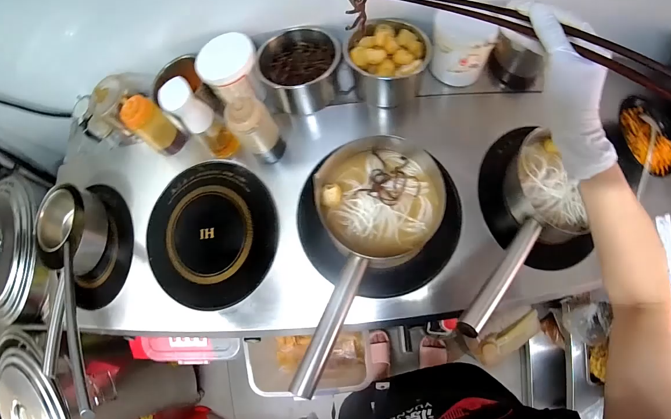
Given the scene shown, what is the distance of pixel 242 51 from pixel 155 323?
28.74 inches

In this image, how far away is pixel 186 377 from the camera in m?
1.17

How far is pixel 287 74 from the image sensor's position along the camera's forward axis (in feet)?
2.10

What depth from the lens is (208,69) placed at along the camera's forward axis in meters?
0.60

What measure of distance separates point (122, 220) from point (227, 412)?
1.01 m

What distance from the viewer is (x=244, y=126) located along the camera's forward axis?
1.750 feet

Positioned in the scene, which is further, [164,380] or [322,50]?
[164,380]

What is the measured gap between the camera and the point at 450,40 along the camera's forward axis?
0.56 meters

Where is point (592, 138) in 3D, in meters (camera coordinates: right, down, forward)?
(0.216, -0.062, 0.242)

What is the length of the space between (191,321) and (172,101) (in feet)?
2.01

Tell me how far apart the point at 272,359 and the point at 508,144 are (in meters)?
0.86

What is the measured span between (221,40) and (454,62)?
0.43 meters

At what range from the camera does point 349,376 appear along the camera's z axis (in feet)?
2.88

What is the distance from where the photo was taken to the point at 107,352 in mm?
989

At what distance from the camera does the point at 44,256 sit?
0.60m

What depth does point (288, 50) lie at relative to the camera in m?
0.64

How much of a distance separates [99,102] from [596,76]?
33.42 inches

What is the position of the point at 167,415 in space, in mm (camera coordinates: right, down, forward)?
(-597, 706, 990)

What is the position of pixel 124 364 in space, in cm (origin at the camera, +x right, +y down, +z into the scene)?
(-71.2, 50.5, 95.4)
